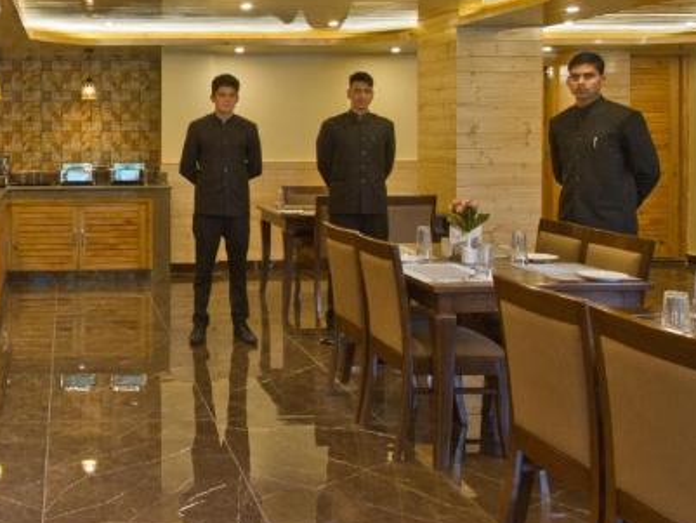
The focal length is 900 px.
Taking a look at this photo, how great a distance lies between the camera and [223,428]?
4401mm

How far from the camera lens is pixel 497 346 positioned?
4.24 meters

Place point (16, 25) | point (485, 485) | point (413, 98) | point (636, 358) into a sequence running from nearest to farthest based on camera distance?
1. point (636, 358)
2. point (485, 485)
3. point (16, 25)
4. point (413, 98)

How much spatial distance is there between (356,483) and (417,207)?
300 centimetres

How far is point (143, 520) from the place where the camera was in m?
3.32

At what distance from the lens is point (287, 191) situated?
26.7 feet

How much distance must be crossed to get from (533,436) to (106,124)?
920 centimetres

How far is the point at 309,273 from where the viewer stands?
8945 mm

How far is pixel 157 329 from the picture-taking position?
21.6 feet

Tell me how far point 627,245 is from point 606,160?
31.2 inches

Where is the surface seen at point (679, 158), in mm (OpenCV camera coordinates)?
(3832, -1294, 11796)

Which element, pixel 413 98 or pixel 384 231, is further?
pixel 413 98

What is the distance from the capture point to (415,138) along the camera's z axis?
37.0 ft

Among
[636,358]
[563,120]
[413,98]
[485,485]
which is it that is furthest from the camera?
[413,98]

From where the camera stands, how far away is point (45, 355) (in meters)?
5.66

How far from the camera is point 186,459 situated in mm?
3952

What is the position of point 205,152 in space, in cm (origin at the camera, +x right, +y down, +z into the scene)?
(-98, -75, 616)

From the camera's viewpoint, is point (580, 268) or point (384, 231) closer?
point (580, 268)

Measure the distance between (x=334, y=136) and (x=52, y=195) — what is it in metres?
3.54

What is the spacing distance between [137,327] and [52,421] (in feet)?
7.60

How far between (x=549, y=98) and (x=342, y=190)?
19.7 feet

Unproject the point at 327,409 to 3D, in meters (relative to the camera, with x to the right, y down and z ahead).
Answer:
(-0.13, 0.74, 4.83)

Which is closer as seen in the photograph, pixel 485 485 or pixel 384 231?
pixel 485 485
